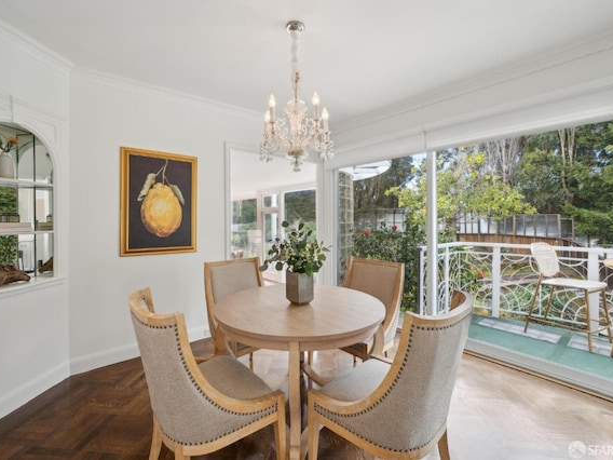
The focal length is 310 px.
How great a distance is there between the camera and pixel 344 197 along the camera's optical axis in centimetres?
442

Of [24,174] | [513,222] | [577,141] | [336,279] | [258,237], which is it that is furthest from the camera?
[258,237]

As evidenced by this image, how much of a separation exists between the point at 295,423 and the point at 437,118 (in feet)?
9.63

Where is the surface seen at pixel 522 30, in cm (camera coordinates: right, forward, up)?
(145, 214, 134)

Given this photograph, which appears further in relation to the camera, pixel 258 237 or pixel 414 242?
pixel 258 237

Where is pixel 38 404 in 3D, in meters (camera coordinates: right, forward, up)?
(-1.89, 2.12, -1.22)

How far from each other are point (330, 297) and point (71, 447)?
5.72ft

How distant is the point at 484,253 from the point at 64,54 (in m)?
4.43

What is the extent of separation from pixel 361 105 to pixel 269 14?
179 centimetres

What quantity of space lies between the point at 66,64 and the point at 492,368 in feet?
14.3

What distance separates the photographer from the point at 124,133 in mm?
2773

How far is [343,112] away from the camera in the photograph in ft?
12.3

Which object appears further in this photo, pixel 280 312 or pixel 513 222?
pixel 513 222

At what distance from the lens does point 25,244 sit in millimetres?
2296

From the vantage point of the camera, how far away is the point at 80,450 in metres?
1.69

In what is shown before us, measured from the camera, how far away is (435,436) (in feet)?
4.35

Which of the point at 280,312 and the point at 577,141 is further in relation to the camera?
the point at 577,141

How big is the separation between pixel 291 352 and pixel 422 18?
2131 mm

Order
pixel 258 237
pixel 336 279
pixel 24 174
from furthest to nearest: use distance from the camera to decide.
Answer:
pixel 258 237 > pixel 336 279 > pixel 24 174

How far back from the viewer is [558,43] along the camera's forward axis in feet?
7.55

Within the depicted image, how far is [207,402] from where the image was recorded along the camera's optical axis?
124 centimetres

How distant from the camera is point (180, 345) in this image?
117 cm

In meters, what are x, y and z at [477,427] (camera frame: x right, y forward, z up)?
(1.07, 2.00, -1.24)
